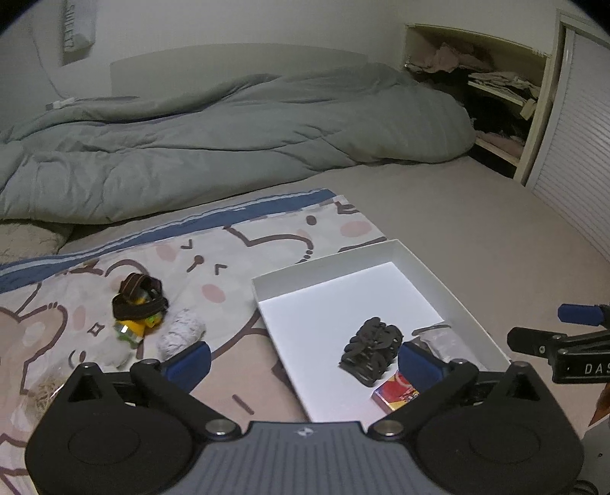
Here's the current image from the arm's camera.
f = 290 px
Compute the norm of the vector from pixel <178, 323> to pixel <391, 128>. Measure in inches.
Taking depth into account, pixel <178, 323> and pixel <391, 128> are 34.9 inches apart.
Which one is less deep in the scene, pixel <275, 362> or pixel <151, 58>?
Between pixel <275, 362> and pixel <151, 58>, the lens is nearest to pixel <275, 362>.
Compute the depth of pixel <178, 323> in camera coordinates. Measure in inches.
Along the camera's viewing axis, pixel <178, 323> is 14.0 inches out.
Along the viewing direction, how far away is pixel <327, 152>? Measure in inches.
From the lens, pixel <327, 152> is about 30.4 inches away.
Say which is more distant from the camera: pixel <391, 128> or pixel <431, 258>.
Comparing how far pixel <391, 128> and pixel <431, 258> are from the camera, the farther is pixel <391, 128>.
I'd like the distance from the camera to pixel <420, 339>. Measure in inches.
The range from the camera to pixel <420, 339> is 14.9 inches.
